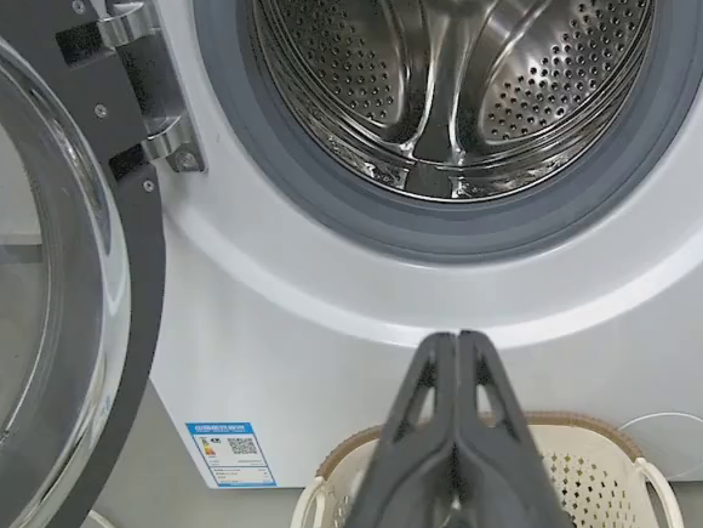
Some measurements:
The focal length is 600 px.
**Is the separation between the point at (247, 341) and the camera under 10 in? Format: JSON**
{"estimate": false}

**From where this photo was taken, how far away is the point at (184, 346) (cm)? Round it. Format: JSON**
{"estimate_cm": 57}

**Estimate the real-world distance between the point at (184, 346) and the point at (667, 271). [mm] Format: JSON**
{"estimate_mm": 427}

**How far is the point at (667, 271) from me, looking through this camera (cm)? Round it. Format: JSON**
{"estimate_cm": 44}

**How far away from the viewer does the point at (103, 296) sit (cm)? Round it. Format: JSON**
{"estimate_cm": 33}

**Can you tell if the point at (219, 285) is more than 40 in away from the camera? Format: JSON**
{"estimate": false}

